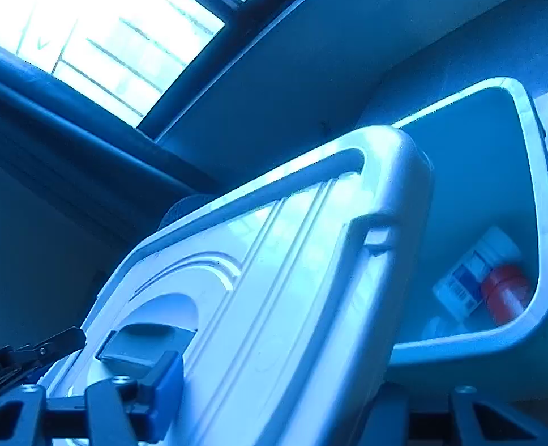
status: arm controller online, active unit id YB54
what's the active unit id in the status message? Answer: it's YB54
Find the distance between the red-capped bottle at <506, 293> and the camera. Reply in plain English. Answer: Its depth is about 32.6 cm.
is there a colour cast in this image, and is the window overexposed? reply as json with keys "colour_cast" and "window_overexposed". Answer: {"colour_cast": "blue", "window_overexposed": true}
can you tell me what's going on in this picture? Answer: a gripper is by the tilted lid of a plastic storage bin, which is open and has a white container and something red inside, with a bright window in the background.
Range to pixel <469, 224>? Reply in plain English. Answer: I'd estimate 38.6 cm.
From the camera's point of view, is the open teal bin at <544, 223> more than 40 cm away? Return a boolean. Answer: false
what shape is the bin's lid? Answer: it's roughly rectangular with rounded corners.
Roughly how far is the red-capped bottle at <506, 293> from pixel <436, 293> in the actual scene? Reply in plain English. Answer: 7.5 cm
